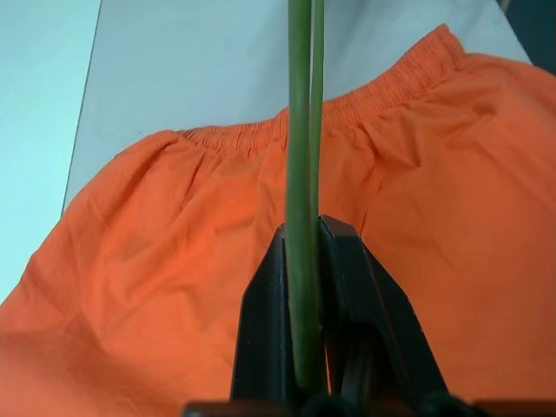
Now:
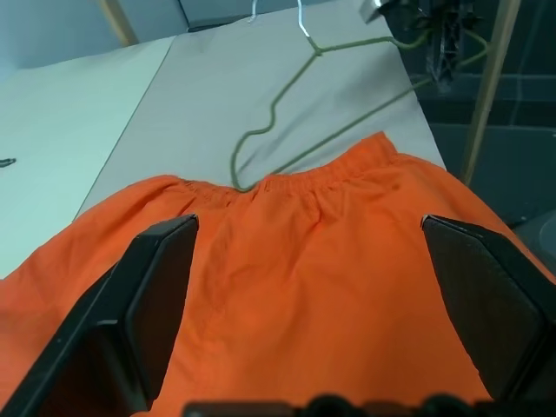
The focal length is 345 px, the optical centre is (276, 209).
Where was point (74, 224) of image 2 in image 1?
[65, 216]
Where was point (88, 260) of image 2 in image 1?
[97, 256]
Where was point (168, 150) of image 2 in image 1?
[149, 90]
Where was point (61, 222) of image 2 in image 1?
[47, 206]
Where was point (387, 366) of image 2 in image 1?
[505, 346]
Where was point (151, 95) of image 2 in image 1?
[104, 15]
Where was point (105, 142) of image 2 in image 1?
[66, 91]
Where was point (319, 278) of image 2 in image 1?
[396, 245]
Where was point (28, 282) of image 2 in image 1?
[35, 295]
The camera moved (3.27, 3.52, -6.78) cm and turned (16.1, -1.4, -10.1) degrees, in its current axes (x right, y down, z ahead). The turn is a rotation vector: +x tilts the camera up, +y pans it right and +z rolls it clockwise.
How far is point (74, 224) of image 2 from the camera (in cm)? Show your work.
Same point in image 1: (65, 216)
Lens distortion: small
With the camera's turn undone = (65, 216) rotated by (-16.1, 1.4, 10.1) degrees = (64, 277)
Disparity in y = 277 - 224 = 53 px
Pixels from centre = 277 - 209 = 68 px
Depth = (focal length · move down - pixels from centre · move ahead) / disparity = (345 · 3.52 - 68 · (-6.78)) / 53 = (1214.4 - (-461.04)) / 53 = 1675.44 / 53 = 31.6 cm
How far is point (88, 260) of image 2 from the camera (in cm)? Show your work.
Same point in image 1: (97, 256)
Lens distortion: small
With the camera's turn undone = (97, 256) rotated by (-16.1, 1.4, 10.1) degrees = (81, 325)
Disparity in y = 325 - 260 = 65 px
Pixels from centre = 325 - 209 = 116 px
Depth = (focal length · move down - pixels from centre · move ahead) / disparity = (345 · 3.52 - 116 · (-6.78)) / 65 = (1214.4 - (-786.48)) / 65 = 2000.88 / 65 = 30.8 cm
